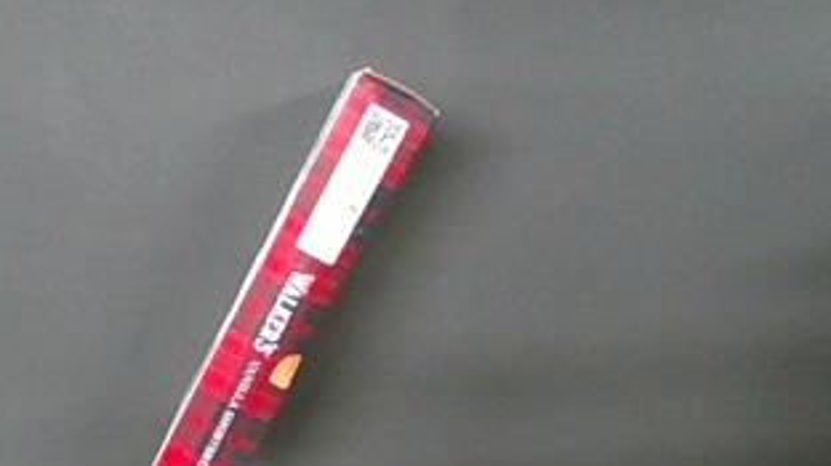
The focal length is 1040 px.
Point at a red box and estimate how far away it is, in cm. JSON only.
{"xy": [376, 131], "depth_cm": 45.5}
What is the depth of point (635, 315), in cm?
55.5
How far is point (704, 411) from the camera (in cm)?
56.5
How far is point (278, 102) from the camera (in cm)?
53.5
